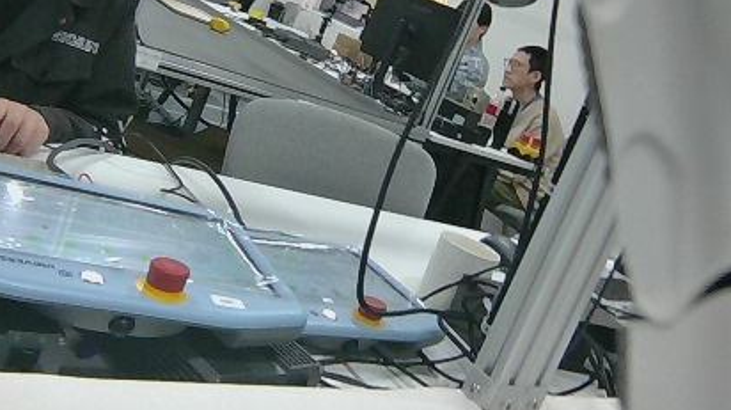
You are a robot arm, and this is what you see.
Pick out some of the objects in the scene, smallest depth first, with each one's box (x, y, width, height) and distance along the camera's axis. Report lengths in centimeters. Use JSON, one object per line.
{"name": "white cup", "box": [417, 229, 83, 80], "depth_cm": 106.2}
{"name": "gray chair", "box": [222, 99, 214, 118], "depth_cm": 144.8}

